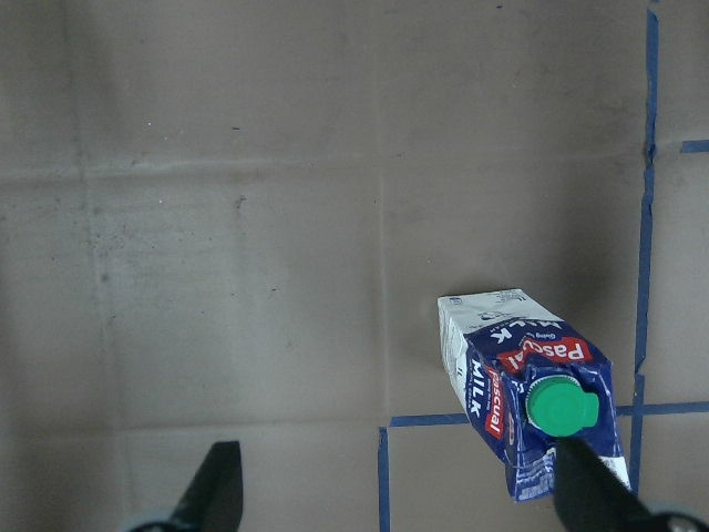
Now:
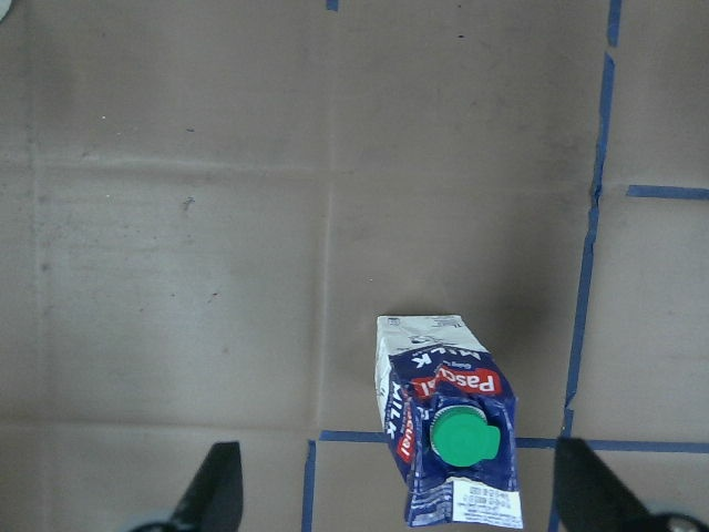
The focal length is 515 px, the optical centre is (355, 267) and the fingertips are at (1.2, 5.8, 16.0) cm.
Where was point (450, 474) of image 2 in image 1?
[550, 446]
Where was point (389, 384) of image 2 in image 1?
[467, 362]
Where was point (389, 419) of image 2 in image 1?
[471, 398]
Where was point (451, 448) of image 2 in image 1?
[549, 419]
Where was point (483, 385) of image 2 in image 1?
[572, 353]
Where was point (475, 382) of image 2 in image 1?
[563, 351]
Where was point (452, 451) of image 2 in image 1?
[551, 422]
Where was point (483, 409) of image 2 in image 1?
[577, 377]
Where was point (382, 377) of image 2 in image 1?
[457, 357]
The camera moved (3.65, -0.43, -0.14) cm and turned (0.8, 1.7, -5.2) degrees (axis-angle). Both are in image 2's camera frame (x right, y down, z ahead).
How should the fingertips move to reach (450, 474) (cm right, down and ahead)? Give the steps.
Same point in image 1: (550, 446)
Lens distortion: small
Without the rotation = (550, 446) rotated by (-0.8, -1.7, 5.2) degrees = (517, 468)
Disparity in x = 517 - 450 = 67 px
Pixels from centre = 517 - 355 = 162 px
Depth = (focal length · move right - pixels from centre · move ahead) / disparity = (515 · 3.65 - 162 · (-0.14)) / 67 = (1879.75 - (-22.68)) / 67 = 1902.43 / 67 = 28.4 cm
Right of the camera = (x - centre x) · depth / focal length = (450 - 355) · 28.4 / 515 = 5.2 cm
Down from the camera = (y - centre y) · depth / focal length = (474 - 267) · 28.4 / 515 = 11.4 cm
Offset = (right, down, depth) - fingertips = (5.2, 11.4, 28.4) - (1.2, 5.8, 16.0) = (4.0, 5.6, 12.4) cm
Between the fingers? no
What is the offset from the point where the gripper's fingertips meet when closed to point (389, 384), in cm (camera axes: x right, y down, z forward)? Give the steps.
Same point in image 1: (467, 362)
Lens distortion: small
Without the rotation = (467, 362) rotated by (-0.8, -1.7, 5.2) degrees = (442, 378)
Disparity in x = 442 - 389 = 53 px
Pixels from centre = 442 - 355 = 87 px
Depth = (focal length · move right - pixels from centre · move ahead) / disparity = (515 · 3.65 - 87 · (-0.14)) / 53 = (1879.75 - (-12.18)) / 53 = 1891.93 / 53 = 35.7 cm
Right of the camera = (x - centre x) · depth / focal length = (389 - 355) · 35.7 / 515 = 2.4 cm
Down from the camera = (y - centre y) · depth / focal length = (384 - 267) · 35.7 / 515 = 8.1 cm
Offset = (right, down, depth) - fingertips = (2.4, 8.1, 35.7) - (1.2, 5.8, 16.0) = (1.2, 2.3, 19.7) cm
Between the fingers? no
